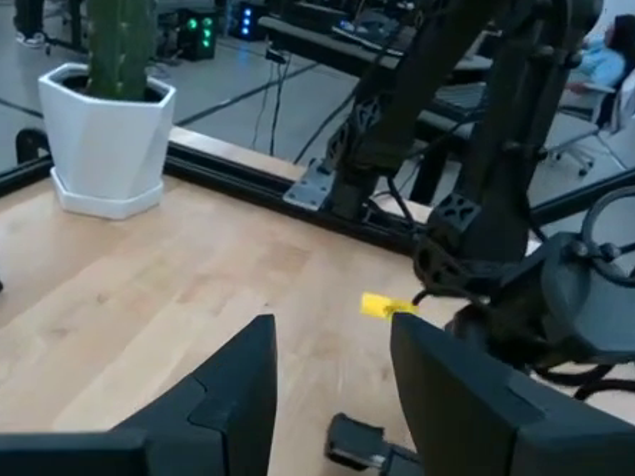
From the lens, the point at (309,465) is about three hundred nineteen millimetres away.
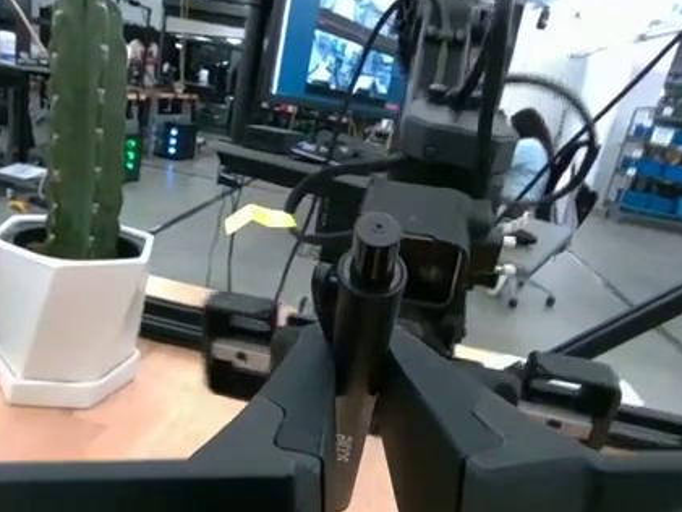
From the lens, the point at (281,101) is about one thousand one hundred forty millimetres away.
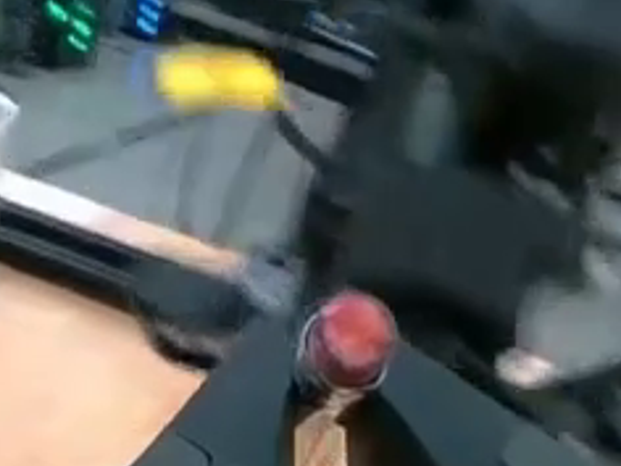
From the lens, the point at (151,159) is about three thousand eight hundred forty-three millimetres away.
